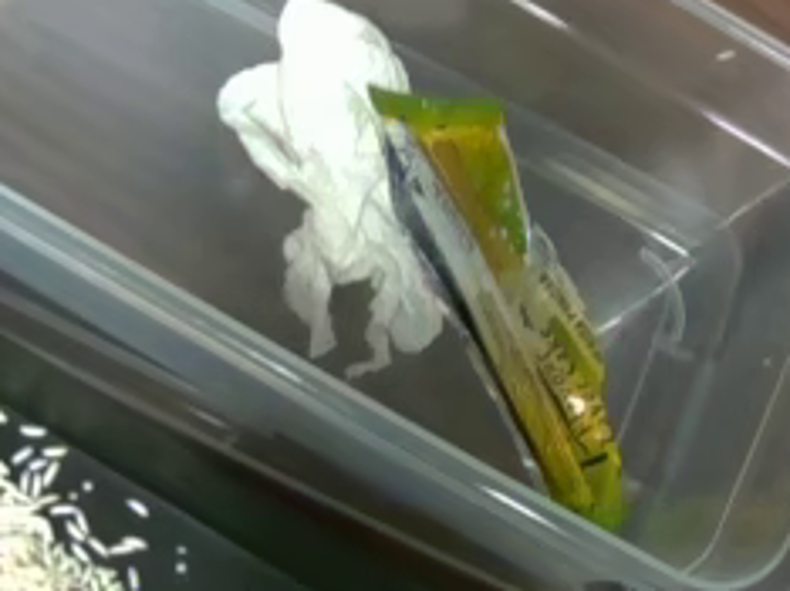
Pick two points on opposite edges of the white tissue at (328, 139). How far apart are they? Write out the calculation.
True span ~ 10.3 cm
Endpoints: (284, 16), (405, 353)
Apparent span = sqrt((405 - 284)**2 + (353 - 16)**2) = 358 px
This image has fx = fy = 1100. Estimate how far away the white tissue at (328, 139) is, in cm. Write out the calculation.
Distance from the camera = focal length * true span / apparent span = 1100 * 10.3 / 358 = 31.6 cm
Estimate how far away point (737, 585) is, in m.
0.217
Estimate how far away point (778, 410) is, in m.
0.262
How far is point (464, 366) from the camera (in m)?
0.321
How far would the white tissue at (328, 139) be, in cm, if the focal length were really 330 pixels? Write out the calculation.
Distance from the camera = focal length * true span / apparent span = 330 * 10.3 / 358 = 9.5 cm
